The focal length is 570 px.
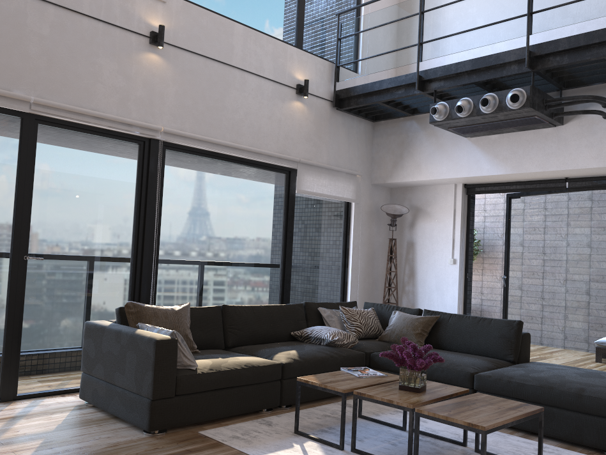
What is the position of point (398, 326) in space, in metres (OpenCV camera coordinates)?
(0.88, 0.91, 5.20)

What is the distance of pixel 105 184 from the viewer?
14.9 feet

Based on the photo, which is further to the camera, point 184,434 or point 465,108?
point 465,108

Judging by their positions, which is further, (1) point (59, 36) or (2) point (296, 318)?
(2) point (296, 318)

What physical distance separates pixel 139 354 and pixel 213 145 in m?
2.27

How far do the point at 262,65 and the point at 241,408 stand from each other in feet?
10.9

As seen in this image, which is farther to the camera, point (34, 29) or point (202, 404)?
point (34, 29)

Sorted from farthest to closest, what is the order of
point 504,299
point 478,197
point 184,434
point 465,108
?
point 478,197, point 504,299, point 465,108, point 184,434

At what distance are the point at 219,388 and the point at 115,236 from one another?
163 cm

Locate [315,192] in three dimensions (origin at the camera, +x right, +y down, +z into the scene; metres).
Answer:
(0.14, -0.37, 6.10)

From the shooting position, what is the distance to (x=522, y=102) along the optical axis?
15.7 ft

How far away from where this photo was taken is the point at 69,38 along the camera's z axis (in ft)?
13.9

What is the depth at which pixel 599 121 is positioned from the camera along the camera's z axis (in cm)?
501

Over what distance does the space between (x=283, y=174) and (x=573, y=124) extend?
9.22 feet

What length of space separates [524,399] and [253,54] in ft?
12.6

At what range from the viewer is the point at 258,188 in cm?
566

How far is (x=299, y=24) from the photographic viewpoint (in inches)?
237

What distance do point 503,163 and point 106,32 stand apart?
12.6 feet

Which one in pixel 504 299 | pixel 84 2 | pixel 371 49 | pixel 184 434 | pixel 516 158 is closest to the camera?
pixel 184 434

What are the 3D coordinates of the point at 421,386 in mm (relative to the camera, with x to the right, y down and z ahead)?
(695, 934, 3322)

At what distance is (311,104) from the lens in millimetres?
6077

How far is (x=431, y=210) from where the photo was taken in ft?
21.8

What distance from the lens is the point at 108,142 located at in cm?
455
